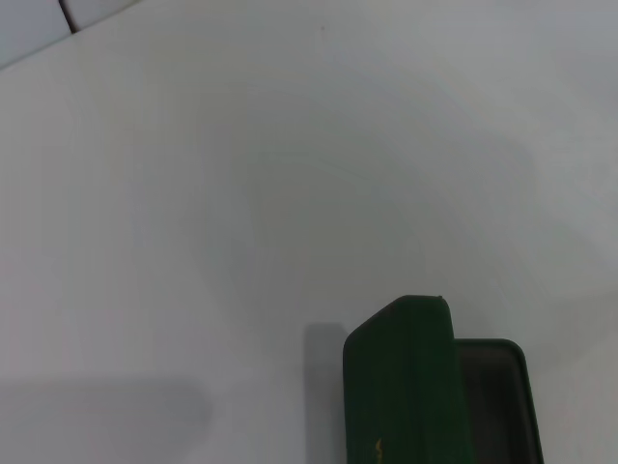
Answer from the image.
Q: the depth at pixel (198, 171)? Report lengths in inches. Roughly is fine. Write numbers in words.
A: fifteen inches
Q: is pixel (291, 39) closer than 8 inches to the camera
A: nope
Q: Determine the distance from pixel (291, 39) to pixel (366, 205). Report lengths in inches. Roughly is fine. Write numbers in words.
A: six inches
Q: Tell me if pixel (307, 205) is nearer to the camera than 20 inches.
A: yep
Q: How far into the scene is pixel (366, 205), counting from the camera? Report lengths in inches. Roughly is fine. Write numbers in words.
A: fourteen inches
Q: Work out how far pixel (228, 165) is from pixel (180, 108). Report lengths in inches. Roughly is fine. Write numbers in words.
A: two inches
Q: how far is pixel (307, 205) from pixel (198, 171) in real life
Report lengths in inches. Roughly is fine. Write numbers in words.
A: three inches
